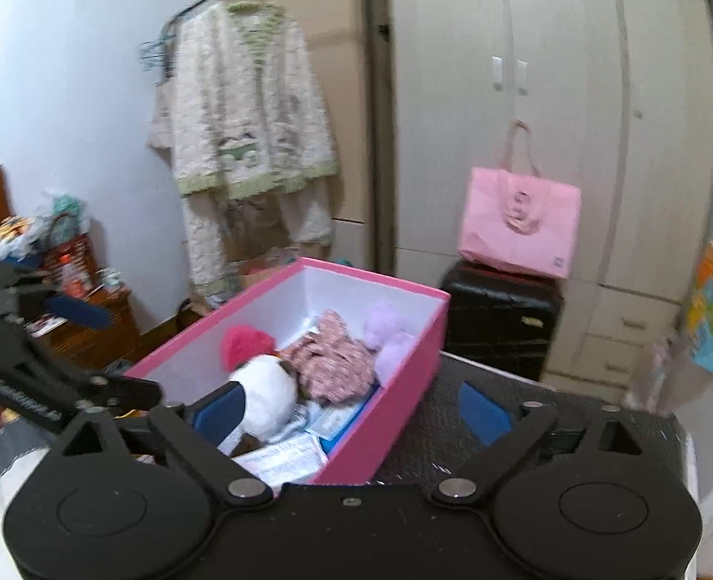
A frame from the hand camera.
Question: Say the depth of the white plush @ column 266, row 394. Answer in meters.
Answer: 0.324 meters

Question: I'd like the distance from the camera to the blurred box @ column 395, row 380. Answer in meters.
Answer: 0.279 meters

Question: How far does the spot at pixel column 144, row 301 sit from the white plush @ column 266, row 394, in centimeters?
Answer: 143.3 centimeters

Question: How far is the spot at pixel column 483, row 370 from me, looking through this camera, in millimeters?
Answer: 441 millimeters

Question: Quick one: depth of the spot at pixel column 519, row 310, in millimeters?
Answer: 878 millimeters

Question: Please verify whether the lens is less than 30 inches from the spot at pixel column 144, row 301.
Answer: No

